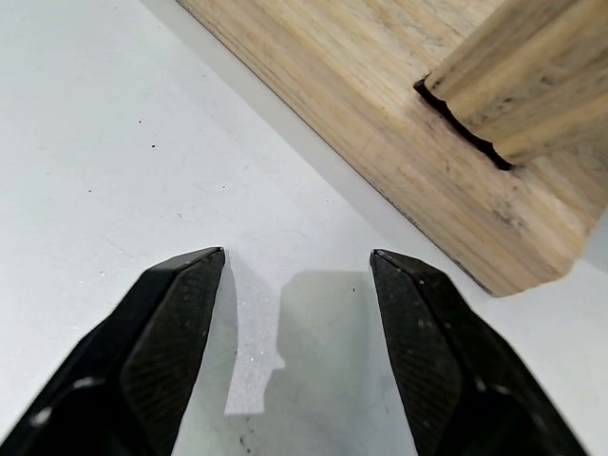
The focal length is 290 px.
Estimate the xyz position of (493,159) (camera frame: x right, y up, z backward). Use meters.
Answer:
(0.061, 0.027, -0.092)

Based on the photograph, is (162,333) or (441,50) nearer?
(162,333)

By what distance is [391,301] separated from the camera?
0.080 metres

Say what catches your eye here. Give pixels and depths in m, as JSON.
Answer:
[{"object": "seat board", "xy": [379, 123], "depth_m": 0.098}]

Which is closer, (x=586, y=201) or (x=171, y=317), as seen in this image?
(x=171, y=317)

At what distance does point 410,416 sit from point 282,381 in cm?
4.0

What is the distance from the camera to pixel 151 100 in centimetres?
12.2

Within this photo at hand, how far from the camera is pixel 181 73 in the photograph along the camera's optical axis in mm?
128

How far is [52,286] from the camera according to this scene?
0.095 meters

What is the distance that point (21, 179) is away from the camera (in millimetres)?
104

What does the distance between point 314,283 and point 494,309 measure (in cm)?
6.9

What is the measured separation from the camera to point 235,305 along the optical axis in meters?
0.100

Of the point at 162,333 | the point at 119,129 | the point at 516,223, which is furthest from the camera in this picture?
the point at 119,129

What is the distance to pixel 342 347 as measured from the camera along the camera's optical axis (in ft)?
0.328

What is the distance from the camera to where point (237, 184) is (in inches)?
4.53

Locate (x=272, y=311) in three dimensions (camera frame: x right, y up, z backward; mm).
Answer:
(-11, -24, -101)

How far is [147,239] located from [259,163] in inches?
2.04

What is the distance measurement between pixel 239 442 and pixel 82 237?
0.283 ft
